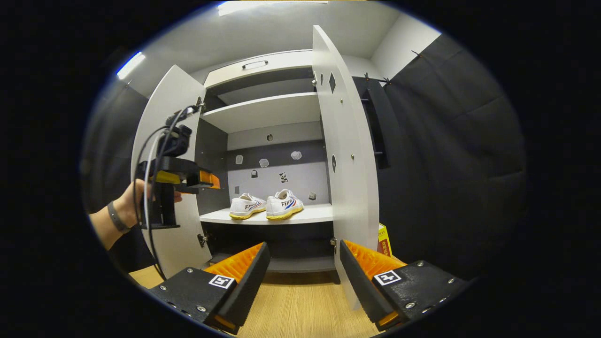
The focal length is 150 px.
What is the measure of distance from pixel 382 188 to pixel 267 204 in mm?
683

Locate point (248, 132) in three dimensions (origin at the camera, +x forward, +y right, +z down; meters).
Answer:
(0.740, -0.284, -0.246)

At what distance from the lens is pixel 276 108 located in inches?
21.23

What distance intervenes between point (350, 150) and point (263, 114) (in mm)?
500

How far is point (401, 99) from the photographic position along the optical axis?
776mm

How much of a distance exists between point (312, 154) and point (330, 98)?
446 mm

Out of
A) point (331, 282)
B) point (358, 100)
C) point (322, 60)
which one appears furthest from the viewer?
point (331, 282)

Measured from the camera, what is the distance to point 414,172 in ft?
2.382

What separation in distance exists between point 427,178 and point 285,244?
0.866m

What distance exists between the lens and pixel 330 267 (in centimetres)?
39.1

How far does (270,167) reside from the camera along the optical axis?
0.722m

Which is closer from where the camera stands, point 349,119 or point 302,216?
point 349,119

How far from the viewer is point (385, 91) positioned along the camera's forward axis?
92.0cm

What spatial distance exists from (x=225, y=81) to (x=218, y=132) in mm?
286

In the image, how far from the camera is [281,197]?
1.679 ft

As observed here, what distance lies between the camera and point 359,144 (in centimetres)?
16.8

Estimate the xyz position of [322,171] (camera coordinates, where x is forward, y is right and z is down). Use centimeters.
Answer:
(70.9, 10.3, -0.6)

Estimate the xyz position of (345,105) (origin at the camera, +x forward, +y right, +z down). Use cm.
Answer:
(19.5, 6.6, -11.2)

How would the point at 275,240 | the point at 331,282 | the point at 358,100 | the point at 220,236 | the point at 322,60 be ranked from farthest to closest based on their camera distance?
1. the point at 275,240
2. the point at 220,236
3. the point at 331,282
4. the point at 322,60
5. the point at 358,100

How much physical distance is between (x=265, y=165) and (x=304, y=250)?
0.483 m

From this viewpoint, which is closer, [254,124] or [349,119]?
[349,119]

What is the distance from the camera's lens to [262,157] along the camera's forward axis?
2.387ft

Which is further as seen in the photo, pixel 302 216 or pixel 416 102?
pixel 416 102
